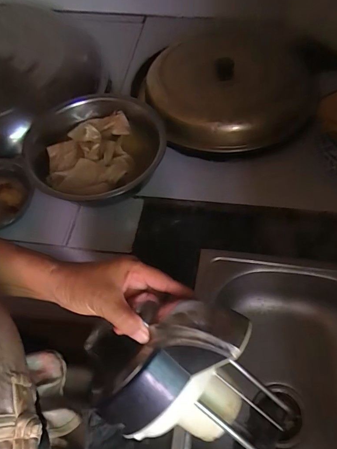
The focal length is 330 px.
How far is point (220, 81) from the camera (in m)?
0.728
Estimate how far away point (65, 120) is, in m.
0.652
